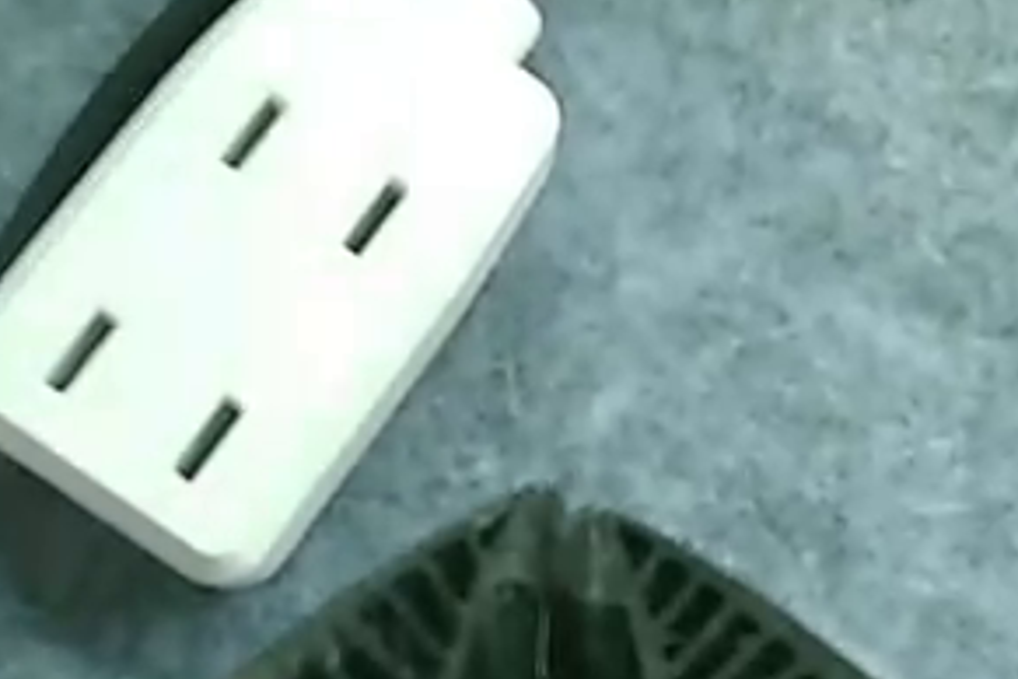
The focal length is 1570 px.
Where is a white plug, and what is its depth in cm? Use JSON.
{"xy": [208, 330], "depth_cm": 12.3}
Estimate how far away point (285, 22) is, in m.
0.130
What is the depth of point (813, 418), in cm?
15.0
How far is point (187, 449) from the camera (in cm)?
12.1
